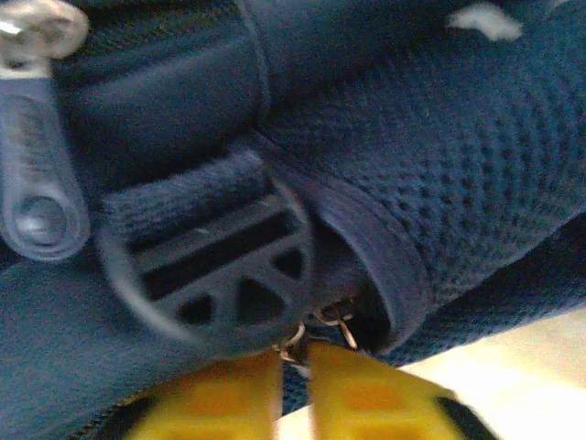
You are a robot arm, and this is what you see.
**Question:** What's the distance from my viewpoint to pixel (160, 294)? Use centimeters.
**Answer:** 6.5 cm.

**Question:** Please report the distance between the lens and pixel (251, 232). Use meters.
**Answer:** 0.071 m.

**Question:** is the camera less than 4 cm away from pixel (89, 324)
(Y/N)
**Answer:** N.

